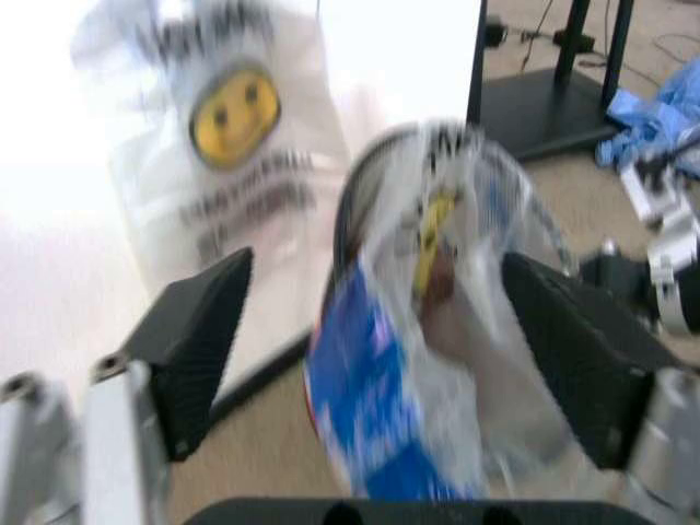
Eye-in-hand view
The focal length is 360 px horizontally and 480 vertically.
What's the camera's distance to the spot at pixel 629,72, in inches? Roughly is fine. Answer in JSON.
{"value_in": 61}
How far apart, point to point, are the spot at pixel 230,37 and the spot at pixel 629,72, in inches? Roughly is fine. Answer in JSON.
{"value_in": 73}
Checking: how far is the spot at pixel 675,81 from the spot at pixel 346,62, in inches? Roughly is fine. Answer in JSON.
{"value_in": 54}
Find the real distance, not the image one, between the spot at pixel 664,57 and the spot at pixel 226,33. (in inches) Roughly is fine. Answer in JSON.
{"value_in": 81}
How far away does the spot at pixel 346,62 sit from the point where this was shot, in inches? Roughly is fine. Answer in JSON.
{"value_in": 21}
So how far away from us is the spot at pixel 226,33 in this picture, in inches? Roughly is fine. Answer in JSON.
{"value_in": 16}
